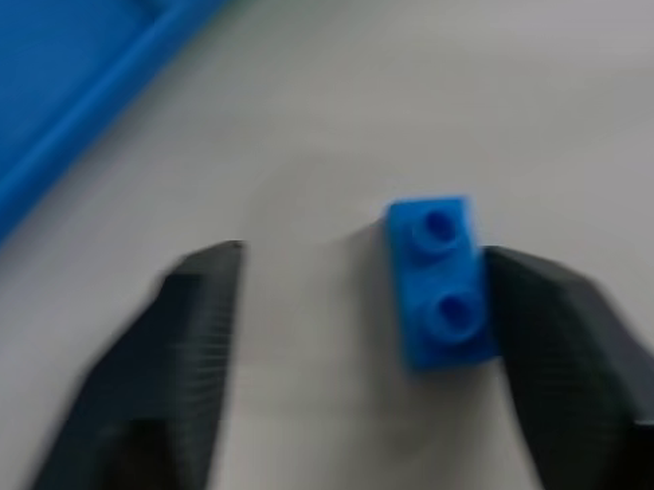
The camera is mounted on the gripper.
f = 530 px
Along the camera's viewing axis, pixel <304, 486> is 0.091 m out.
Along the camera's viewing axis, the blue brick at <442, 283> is 0.095 m out.
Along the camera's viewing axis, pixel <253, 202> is 0.108 m out.
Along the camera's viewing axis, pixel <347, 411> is 0.097 m out.
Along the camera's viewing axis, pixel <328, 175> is 0.109 m out.
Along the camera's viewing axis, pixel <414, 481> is 0.092 m out.
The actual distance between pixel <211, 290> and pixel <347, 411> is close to 0.036 m.
